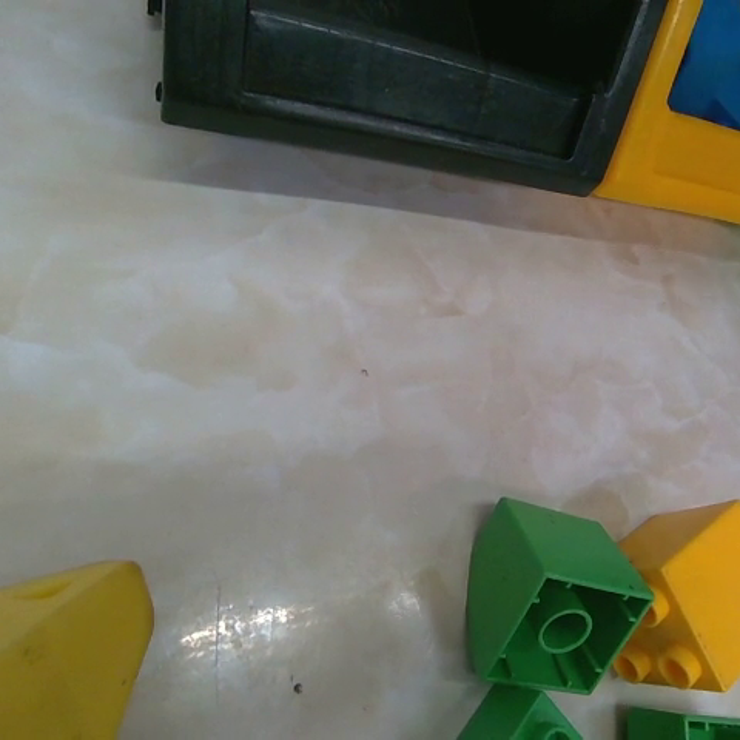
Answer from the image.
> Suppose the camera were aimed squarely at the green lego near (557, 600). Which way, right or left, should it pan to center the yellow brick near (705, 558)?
right
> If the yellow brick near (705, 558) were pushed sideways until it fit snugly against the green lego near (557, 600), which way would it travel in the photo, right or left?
left
